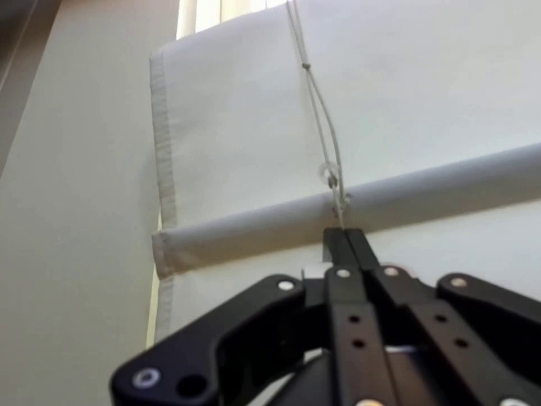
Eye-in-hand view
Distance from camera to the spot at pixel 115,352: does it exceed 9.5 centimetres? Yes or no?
yes
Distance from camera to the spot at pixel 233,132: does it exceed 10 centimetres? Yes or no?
yes
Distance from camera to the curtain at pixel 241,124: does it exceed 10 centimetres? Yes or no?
yes
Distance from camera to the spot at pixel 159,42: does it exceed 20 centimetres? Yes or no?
yes
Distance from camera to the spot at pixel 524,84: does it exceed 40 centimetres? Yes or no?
no
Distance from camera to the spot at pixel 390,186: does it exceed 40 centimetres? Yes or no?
no
